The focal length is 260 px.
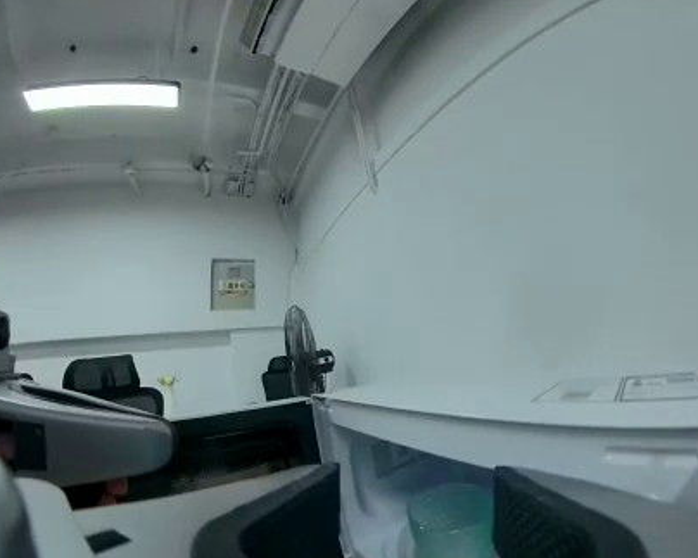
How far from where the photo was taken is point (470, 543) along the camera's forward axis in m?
0.11

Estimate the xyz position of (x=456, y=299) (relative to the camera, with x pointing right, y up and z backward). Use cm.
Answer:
(41.4, -7.3, -94.8)

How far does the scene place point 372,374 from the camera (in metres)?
1.50

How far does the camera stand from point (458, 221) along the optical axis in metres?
0.97

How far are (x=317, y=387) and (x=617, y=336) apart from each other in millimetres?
1596

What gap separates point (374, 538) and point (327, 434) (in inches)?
6.06

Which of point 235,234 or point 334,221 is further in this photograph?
point 235,234

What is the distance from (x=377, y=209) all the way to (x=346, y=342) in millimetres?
918

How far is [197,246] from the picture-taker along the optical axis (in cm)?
276.3

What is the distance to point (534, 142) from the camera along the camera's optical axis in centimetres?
68.9

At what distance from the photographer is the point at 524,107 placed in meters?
0.73

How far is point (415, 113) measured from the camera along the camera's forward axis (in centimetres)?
131.5

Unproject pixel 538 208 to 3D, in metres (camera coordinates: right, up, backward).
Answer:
(0.562, 0.246, -0.671)

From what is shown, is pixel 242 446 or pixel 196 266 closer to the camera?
pixel 242 446

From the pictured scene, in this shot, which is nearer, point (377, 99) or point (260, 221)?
point (377, 99)

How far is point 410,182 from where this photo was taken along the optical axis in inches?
50.64

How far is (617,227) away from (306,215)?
2.64 metres
